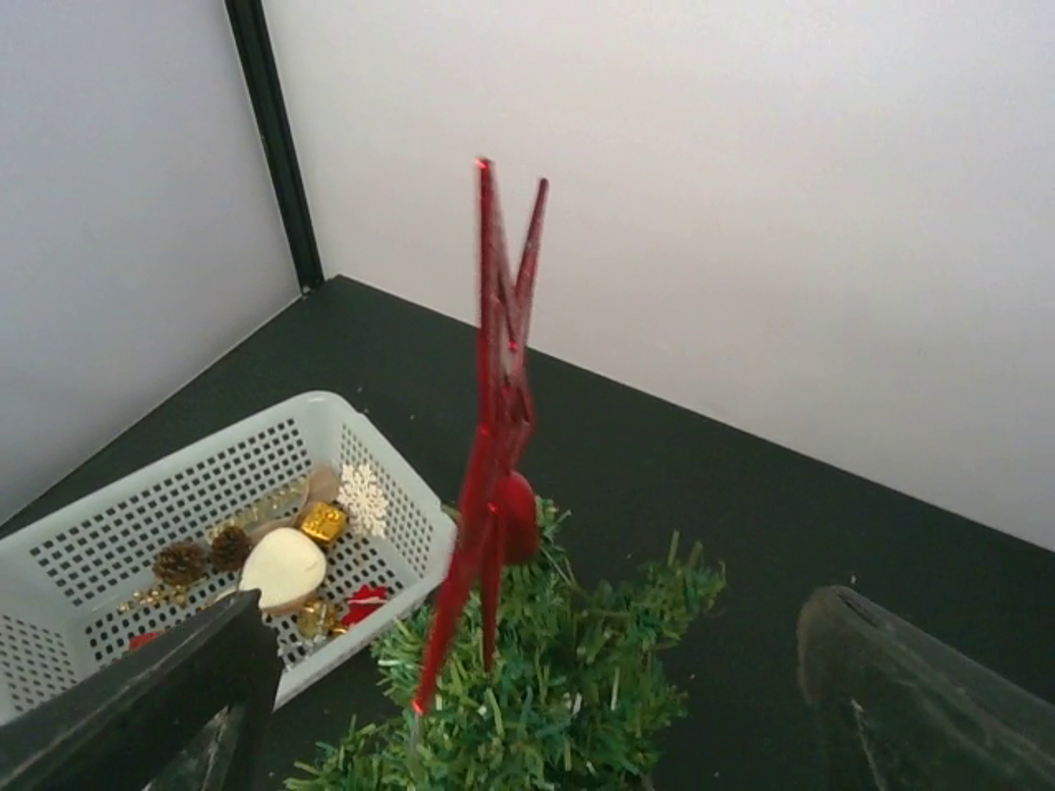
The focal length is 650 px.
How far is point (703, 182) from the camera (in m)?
0.61
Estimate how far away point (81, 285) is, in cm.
70.2
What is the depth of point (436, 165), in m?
0.77
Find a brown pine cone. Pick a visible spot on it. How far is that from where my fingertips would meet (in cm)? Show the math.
Where the fingertips would meet: at (539, 622), depth ~ 9.6 cm
Brown pine cone: at (182, 561), depth ~ 61.4 cm
Ahead = object depth - fingertip depth = 61.4 - 9.6 = 51.8 cm
Right of the fingertips ~ -32.8 cm
Down from the fingertips ~ 12.4 cm
Distance = sqrt(ahead**2 + right**2 + down**2) = sqrt(51.8**2 + (-32.8)**2 + 12.4**2) = 62.6 cm
